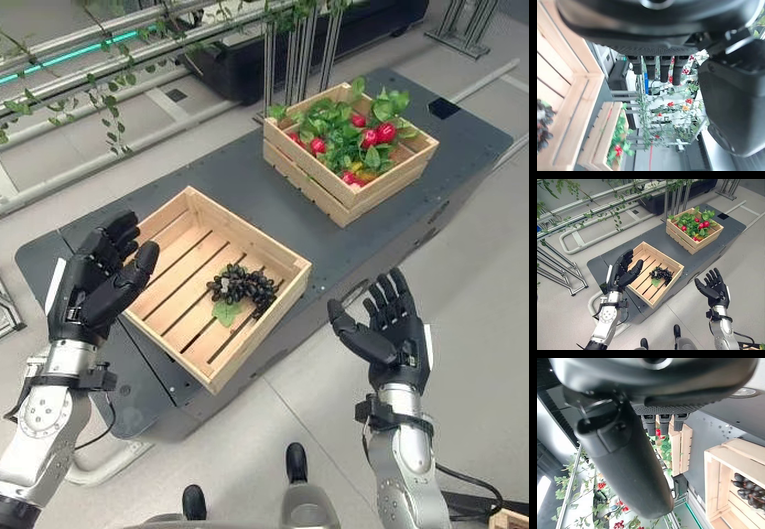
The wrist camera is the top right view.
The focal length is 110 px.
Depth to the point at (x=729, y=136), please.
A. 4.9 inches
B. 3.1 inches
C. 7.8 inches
B
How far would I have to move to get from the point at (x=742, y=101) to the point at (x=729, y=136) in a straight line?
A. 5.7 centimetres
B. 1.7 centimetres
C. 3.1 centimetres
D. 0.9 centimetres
C
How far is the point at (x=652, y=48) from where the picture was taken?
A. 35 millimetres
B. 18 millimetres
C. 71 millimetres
C
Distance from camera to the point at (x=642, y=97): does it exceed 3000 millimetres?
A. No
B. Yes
A
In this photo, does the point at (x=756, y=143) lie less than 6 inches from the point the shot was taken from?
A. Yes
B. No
A
